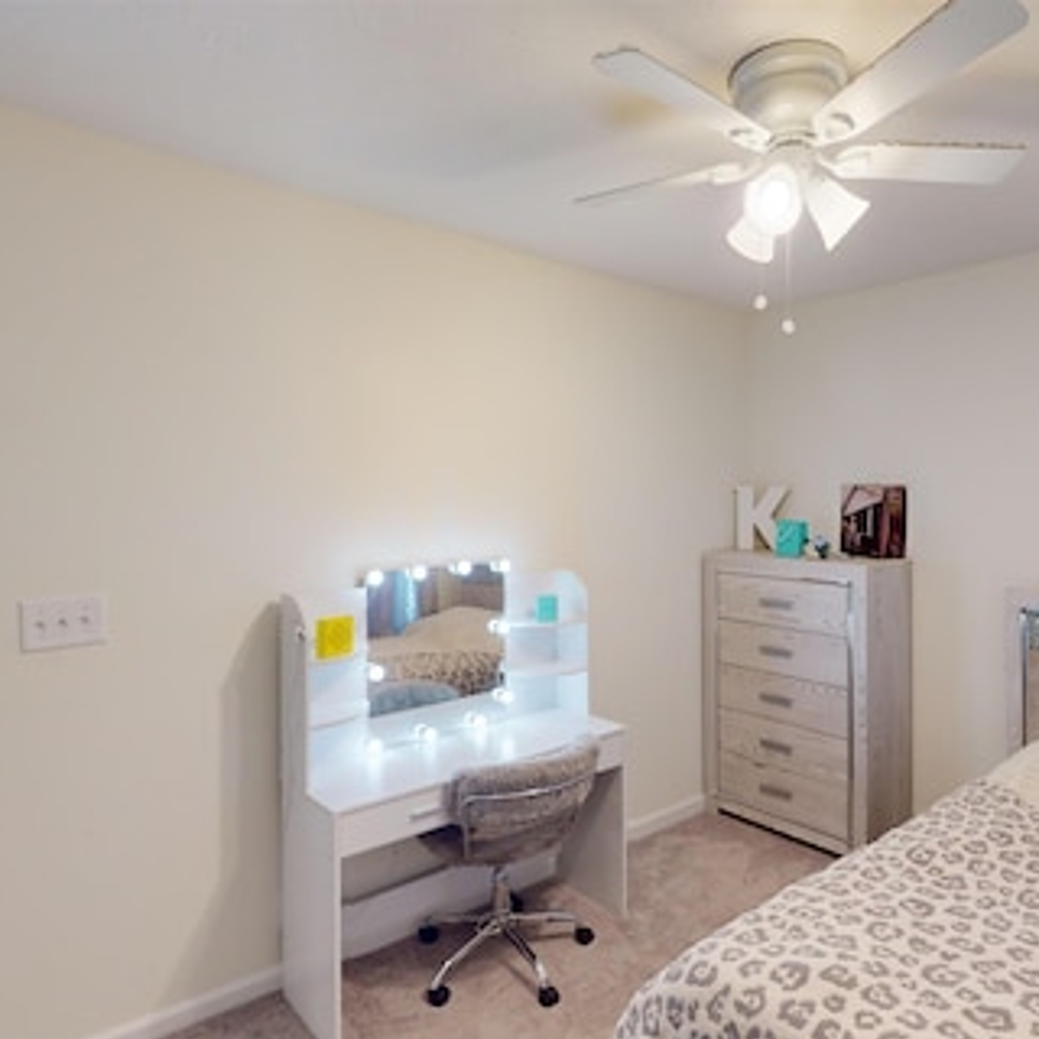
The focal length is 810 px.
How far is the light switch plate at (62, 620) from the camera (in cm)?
205.5
